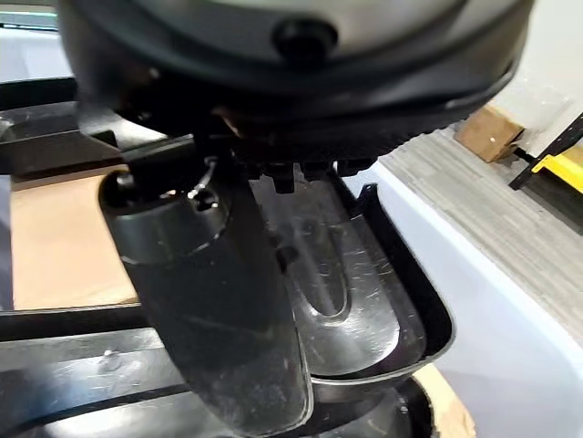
<question>What's the depth of the spot at pixel (525, 220) in this frame in inches?</question>
<answer>46.6 inches</answer>
<question>Depth estimate for the spot at pixel (581, 271), please. Answer in inches.</question>
<answer>40.9 inches</answer>
<question>Length of the straight line joining the spot at pixel (581, 271) and the spot at pixel (373, 345) in inches?</question>
<answer>53.0 inches</answer>
<question>Camera-to-spot at pixel (373, 315) range in inches?</question>
<answer>8.7 inches</answer>
<question>From where the camera sits, does the spot at pixel (229, 390) lie nearer than the spot at pixel (558, 261)?</question>
<answer>yes</answer>
